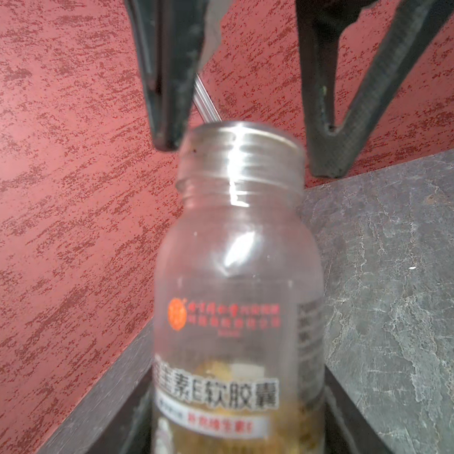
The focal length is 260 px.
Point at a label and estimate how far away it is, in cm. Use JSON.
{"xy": [223, 426], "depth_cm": 5.4}
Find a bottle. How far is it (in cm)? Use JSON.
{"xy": [238, 278], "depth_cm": 5.8}
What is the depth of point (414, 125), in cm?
49.2
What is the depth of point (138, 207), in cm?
55.0
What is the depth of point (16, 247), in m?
0.40
